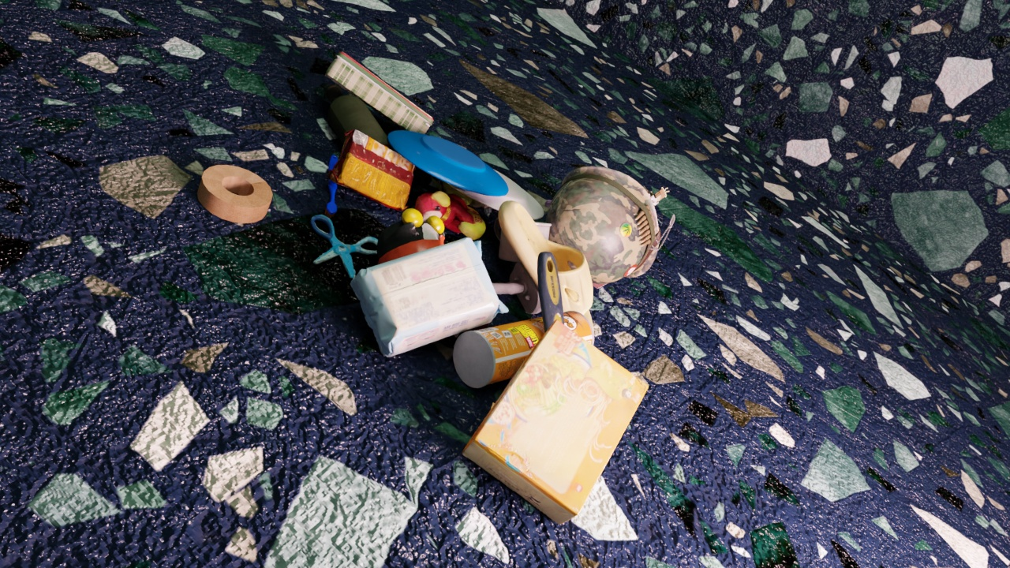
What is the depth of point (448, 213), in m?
1.174
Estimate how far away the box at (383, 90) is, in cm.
133.0
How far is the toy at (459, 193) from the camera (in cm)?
129.9
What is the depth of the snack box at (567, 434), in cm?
87.7
